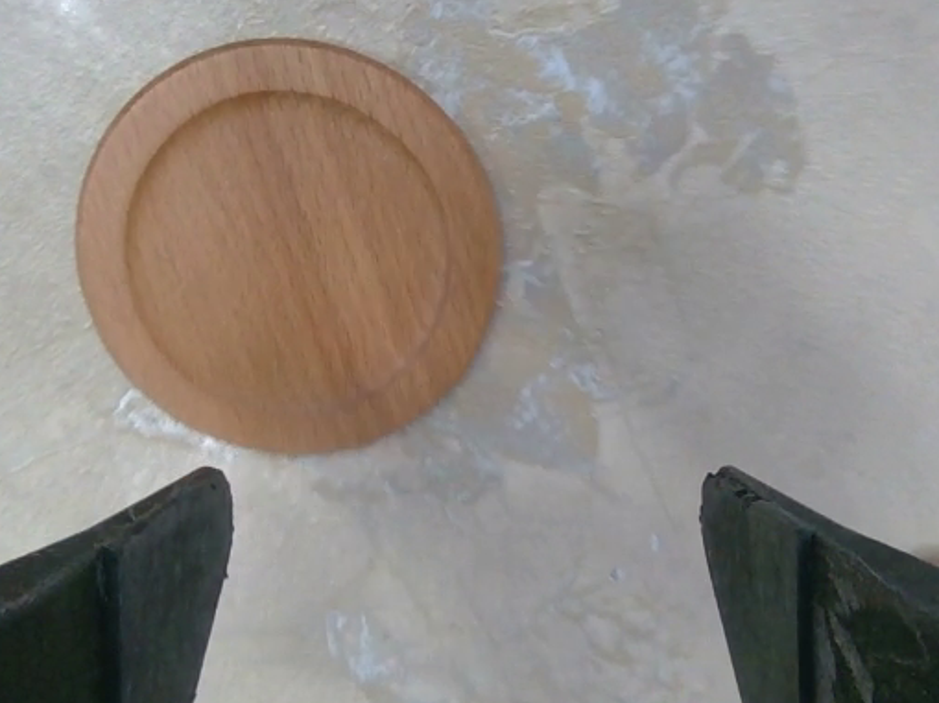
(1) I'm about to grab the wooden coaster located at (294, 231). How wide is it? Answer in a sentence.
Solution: The real-world width of the wooden coaster located at (294, 231) is close to 91 millimetres.
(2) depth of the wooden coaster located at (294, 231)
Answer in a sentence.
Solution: The camera sees the wooden coaster located at (294, 231) at a depth of 175 millimetres.
